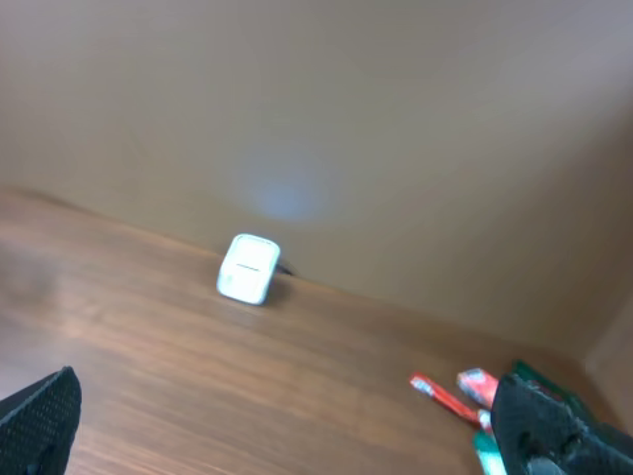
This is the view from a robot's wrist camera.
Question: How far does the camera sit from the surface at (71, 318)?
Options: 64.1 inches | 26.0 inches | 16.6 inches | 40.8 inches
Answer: 26.0 inches

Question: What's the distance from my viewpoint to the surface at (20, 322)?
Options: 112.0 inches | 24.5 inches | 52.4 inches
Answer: 24.5 inches

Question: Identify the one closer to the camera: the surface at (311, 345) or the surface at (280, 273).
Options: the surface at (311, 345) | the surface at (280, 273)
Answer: the surface at (311, 345)

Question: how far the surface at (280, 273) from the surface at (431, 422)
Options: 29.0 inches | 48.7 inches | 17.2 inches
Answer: 17.2 inches

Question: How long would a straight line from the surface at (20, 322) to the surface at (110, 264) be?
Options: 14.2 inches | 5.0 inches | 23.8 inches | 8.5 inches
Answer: 8.5 inches

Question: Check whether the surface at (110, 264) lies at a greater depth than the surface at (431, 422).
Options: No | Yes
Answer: Yes

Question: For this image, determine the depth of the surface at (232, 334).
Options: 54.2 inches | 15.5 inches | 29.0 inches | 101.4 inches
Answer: 29.0 inches

